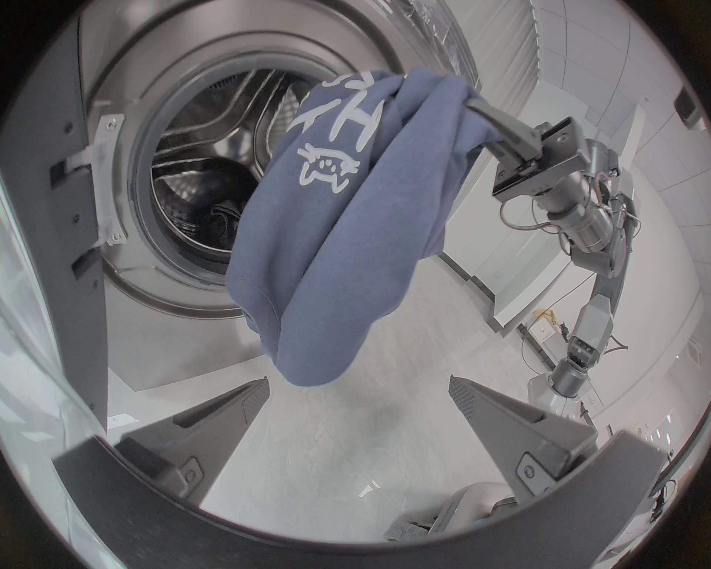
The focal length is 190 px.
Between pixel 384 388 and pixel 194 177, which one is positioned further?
pixel 384 388

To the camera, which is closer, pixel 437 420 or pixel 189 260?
pixel 189 260

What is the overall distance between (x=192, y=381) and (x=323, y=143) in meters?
0.56

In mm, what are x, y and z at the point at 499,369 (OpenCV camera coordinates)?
(1017, 610, 1094)

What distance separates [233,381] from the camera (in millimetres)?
416

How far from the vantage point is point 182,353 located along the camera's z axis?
28.0 cm

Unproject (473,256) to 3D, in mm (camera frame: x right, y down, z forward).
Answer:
(1531, -353, 2246)

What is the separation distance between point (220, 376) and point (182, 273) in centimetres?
34.5

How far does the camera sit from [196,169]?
0.32 meters

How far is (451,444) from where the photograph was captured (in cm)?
53.9

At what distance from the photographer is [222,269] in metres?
0.26

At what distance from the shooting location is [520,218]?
1785 millimetres

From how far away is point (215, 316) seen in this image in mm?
280

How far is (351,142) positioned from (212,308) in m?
0.32

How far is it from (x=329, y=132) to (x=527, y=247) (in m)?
2.73

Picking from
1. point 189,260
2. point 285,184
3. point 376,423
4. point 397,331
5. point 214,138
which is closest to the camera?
point 285,184

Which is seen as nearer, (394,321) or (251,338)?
(251,338)

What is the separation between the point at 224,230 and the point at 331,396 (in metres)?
0.51

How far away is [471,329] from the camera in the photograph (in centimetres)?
132.0

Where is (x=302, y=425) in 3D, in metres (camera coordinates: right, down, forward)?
(-0.137, 0.367, 0.421)

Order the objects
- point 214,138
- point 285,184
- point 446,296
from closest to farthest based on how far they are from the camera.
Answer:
point 285,184 → point 214,138 → point 446,296

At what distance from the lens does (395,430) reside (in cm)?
51.5

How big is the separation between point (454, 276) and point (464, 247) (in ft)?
1.64
